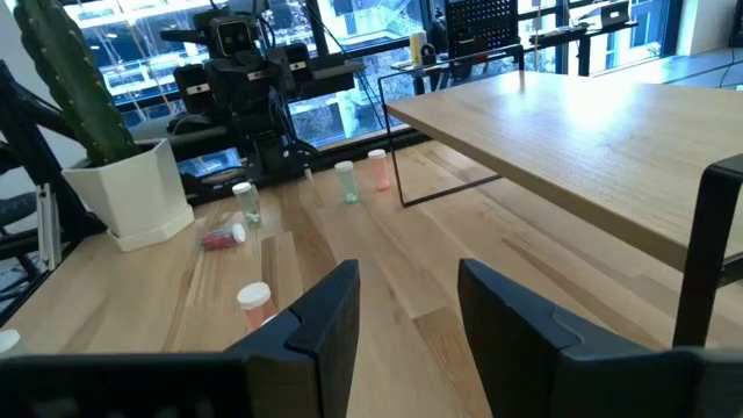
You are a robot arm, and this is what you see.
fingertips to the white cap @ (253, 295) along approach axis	165 mm
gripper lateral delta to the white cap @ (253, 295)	Left 113 mm
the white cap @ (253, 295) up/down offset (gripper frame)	Down 116 mm
